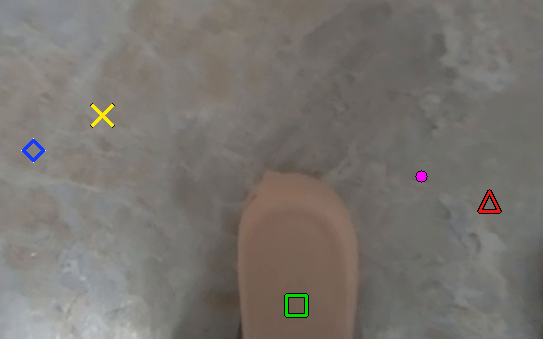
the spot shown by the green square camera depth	86 millimeters
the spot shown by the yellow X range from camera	88 millimeters
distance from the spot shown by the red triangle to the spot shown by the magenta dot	15 millimeters
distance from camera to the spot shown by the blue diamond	90 millimeters
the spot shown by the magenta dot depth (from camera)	92 millimeters
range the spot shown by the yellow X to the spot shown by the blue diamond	16 millimeters
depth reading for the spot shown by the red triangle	93 millimeters
